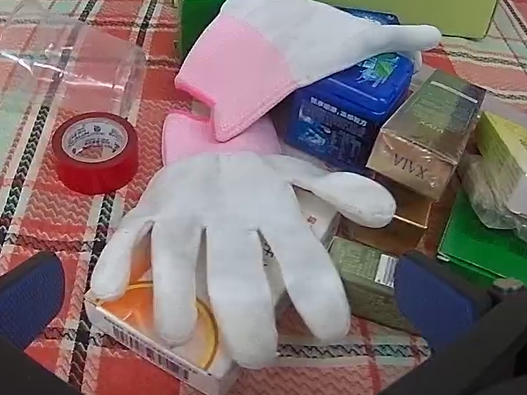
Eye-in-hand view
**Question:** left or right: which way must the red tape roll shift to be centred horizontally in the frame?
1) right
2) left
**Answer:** 1

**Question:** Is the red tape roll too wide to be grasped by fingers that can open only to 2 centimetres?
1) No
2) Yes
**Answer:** 2

